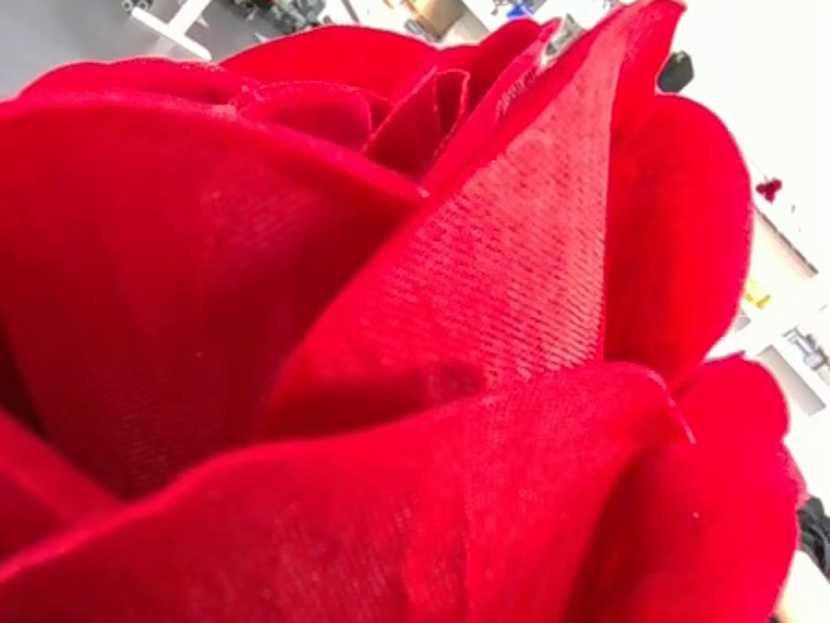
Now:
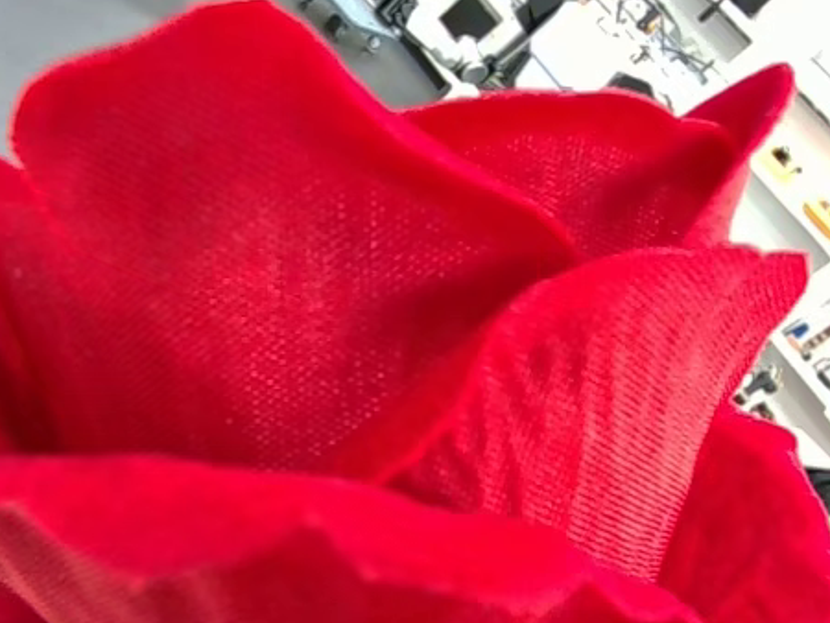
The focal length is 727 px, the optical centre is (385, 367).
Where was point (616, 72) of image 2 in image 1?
hidden
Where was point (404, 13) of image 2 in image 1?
hidden
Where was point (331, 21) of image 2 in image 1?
hidden
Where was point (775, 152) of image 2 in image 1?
hidden
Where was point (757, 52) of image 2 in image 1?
hidden
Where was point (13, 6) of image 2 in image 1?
out of view
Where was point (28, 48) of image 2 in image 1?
out of view
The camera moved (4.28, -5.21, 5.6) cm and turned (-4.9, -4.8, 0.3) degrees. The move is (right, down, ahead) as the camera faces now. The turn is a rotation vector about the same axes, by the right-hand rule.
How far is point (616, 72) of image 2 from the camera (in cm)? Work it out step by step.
Match in image 1: hidden, so can't triangulate
Estimated depth: about 177.3 cm
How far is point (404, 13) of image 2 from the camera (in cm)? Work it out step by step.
Match in image 1: hidden, so can't triangulate
Estimated depth: about 196.7 cm
